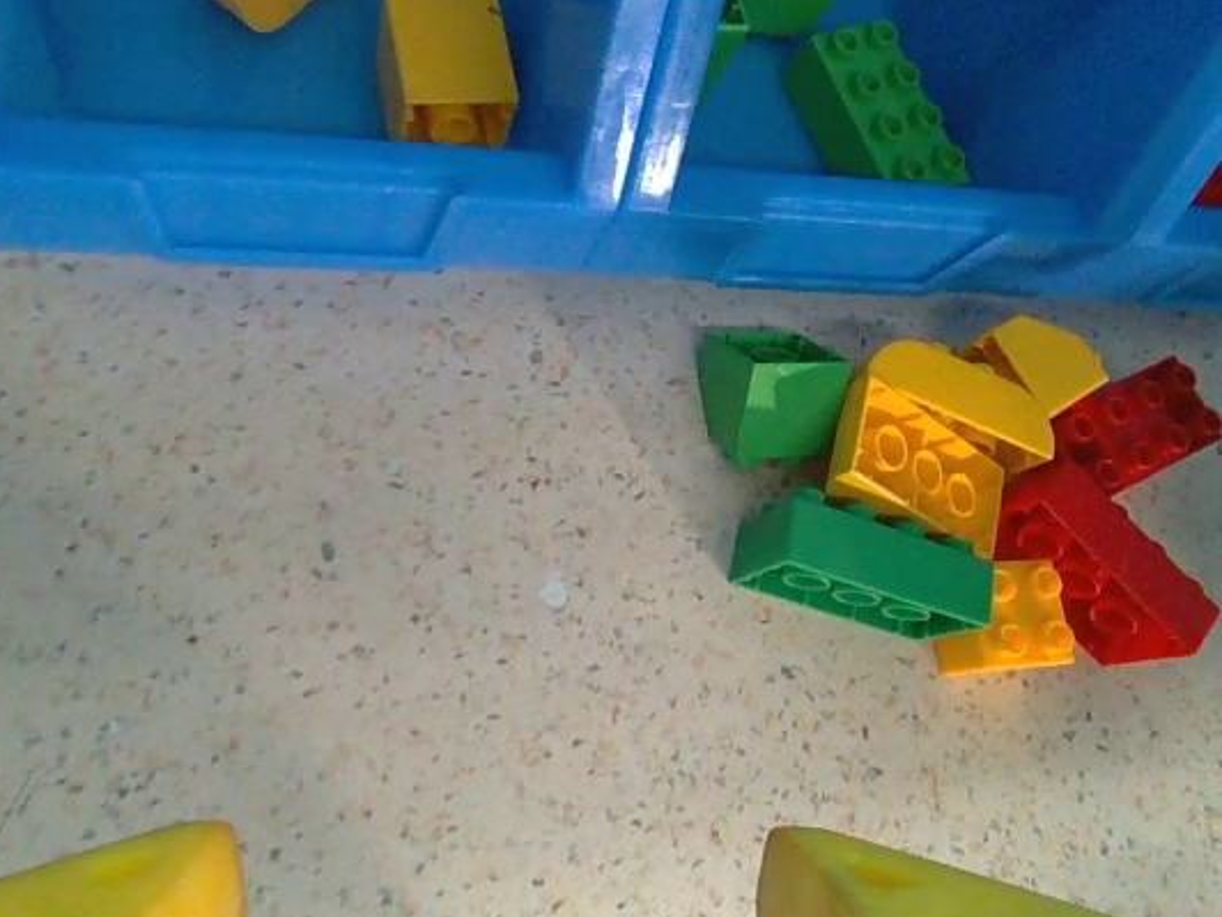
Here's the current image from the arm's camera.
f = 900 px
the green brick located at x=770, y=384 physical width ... 0.039m
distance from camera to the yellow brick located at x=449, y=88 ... 0.241m
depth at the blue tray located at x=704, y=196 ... 0.223m
